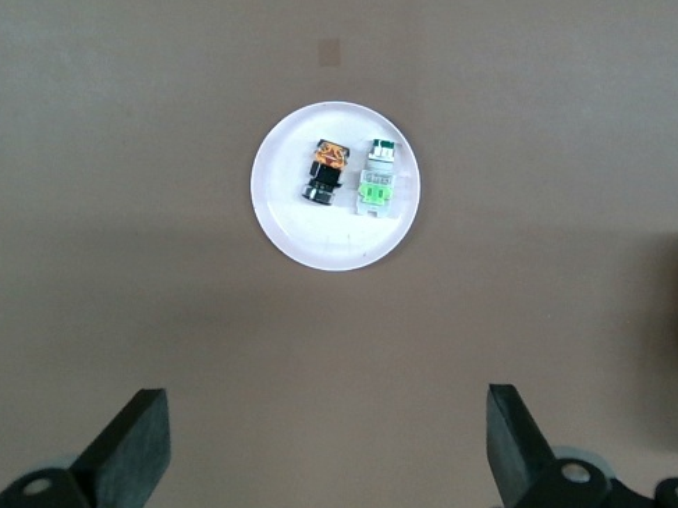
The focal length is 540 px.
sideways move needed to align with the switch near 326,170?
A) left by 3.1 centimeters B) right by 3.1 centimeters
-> A)
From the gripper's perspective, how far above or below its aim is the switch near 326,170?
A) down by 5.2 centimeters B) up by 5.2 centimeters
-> B)
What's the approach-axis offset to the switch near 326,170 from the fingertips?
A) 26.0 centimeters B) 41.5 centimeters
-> B)
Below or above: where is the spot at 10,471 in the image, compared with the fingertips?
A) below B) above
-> A)
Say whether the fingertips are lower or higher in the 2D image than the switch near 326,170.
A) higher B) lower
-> B)
